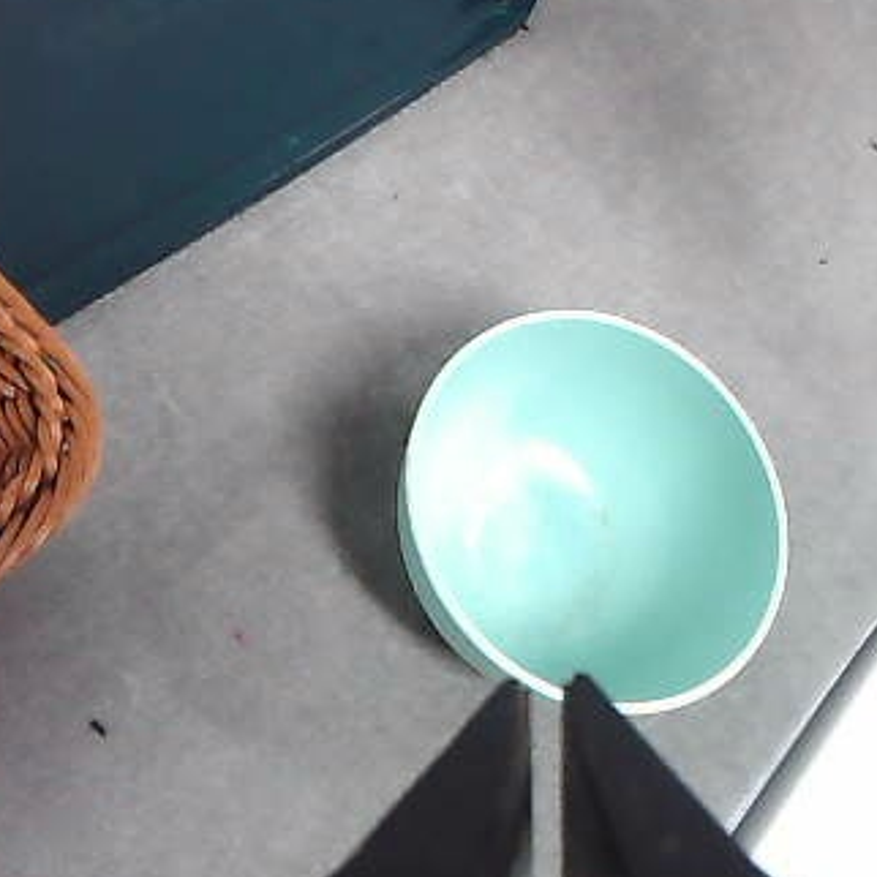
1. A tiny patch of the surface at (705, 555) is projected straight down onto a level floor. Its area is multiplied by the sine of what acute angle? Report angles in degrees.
32°
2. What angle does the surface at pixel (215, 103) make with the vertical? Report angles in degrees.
89°
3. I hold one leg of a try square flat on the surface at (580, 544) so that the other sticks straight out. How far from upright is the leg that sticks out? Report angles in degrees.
11°
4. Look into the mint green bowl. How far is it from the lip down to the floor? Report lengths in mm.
50 mm
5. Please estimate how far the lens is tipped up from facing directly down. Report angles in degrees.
29°
